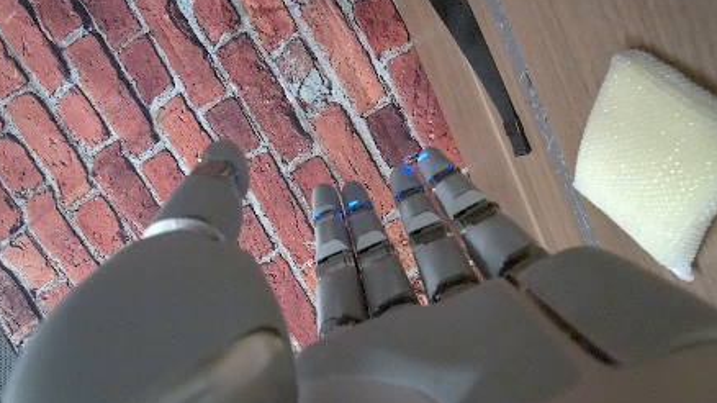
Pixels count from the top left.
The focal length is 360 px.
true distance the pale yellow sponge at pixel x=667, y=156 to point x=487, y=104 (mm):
234
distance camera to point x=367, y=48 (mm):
567
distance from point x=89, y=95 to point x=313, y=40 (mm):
368
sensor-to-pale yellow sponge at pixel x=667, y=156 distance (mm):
178
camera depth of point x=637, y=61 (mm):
187
